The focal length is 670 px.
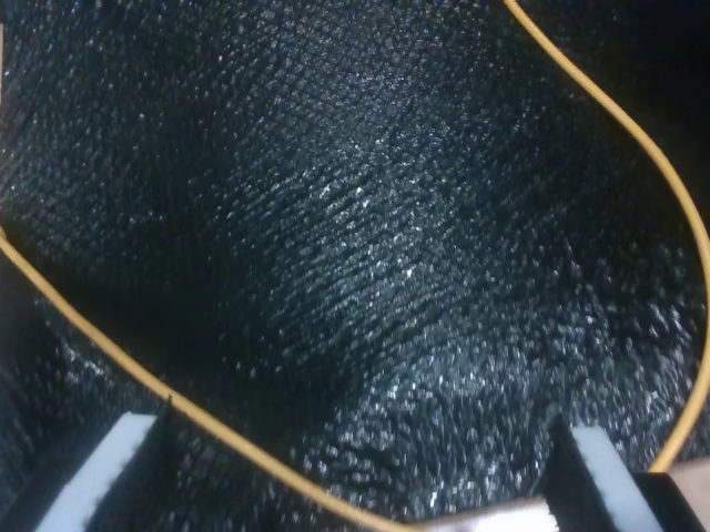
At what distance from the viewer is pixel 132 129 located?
43.8cm

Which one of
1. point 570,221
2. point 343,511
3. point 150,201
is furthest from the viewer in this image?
point 150,201

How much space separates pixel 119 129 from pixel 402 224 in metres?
0.198

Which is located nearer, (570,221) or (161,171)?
(570,221)

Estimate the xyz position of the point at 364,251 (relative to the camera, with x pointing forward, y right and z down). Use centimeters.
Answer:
(38.6, 0.1, -0.7)

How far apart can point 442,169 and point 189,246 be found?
0.156 meters

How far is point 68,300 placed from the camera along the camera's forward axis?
39.4 centimetres

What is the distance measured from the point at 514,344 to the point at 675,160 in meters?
0.144

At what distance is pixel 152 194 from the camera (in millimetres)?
417

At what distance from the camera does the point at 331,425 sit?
1.154 feet

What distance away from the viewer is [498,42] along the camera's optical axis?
1.417 ft

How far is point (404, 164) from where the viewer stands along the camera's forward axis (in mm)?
404

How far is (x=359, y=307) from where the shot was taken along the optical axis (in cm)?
37.3

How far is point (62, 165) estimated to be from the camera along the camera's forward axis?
438mm

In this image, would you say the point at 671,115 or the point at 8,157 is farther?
the point at 8,157

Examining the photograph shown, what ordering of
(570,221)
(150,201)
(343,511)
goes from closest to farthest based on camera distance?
1. (343,511)
2. (570,221)
3. (150,201)

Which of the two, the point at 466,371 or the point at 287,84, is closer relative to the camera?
the point at 466,371

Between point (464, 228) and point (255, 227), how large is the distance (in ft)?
0.399

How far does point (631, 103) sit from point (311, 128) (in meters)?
0.193

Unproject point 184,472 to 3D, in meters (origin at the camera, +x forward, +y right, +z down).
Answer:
(0.353, -0.093, 0.109)

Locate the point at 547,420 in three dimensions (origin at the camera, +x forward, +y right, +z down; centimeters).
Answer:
(34.2, 9.3, 7.9)

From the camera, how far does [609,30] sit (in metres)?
0.427

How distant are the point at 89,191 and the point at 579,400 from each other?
1.029 ft
